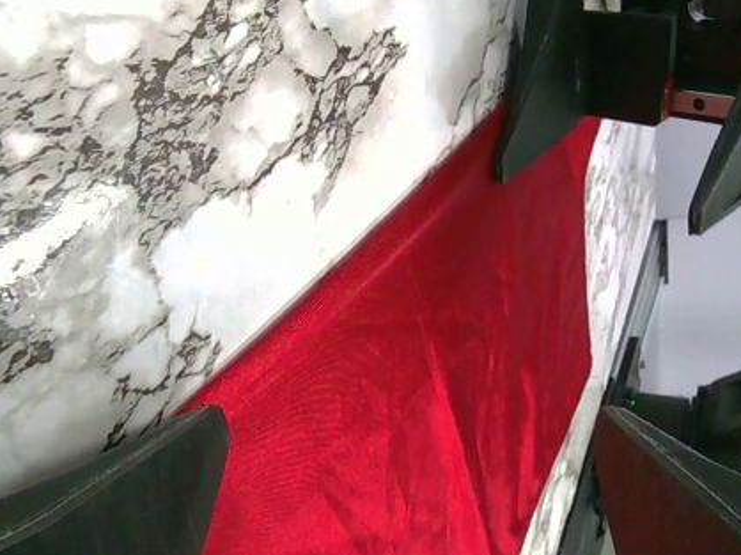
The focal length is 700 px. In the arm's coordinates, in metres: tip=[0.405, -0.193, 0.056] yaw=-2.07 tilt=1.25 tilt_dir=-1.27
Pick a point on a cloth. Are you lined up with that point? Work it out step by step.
Cloth: pixel (401, 406)
Spot straight below the gripper: (251, 404)
Offset right in the picture ≈ 0.081 m
Offset up in the picture ≈ -0.019 m
Picture right, in the arm's axes = (cos(yaw), sin(yaw)) = (cos(-2.07), sin(-2.07)) = (-0.479, -0.878)
Picture up, in the arm's axes = (-sin(yaw), cos(yaw)) = (0.878, -0.479)
Move = offset right * picture right + offset up * picture up = 0.081 * (-0.479, -0.878) + (-0.019) * (0.878, -0.479) = (-0.055, -0.062) m
Target = tip + move = (0.405, -0.193) + (-0.055, -0.062) = (0.350, -0.255) m
Length of the move = sqrt((-0.055)^2 + (-0.062)^2) = 0.083 m
Lined up (within 0.02 m)? 0.083 >= 0.02, so no
